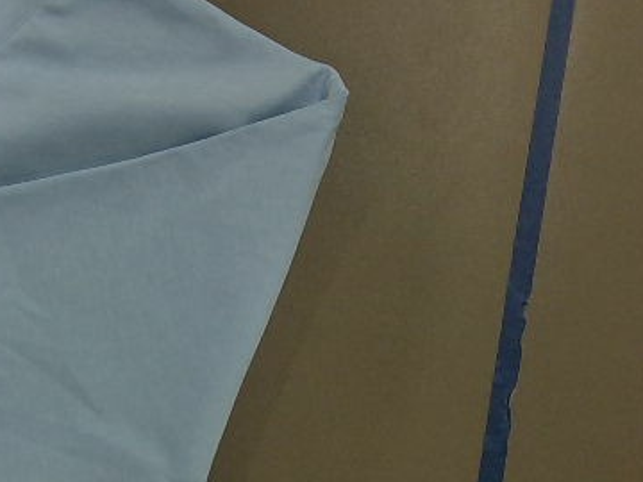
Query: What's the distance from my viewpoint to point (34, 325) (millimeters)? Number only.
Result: 335
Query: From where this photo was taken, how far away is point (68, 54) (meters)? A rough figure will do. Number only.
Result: 0.36
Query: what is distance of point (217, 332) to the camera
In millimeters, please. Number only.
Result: 338
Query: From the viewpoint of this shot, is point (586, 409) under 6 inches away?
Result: No.
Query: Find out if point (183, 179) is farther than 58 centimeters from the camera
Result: No.
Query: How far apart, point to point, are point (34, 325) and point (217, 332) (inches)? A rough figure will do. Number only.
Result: 3
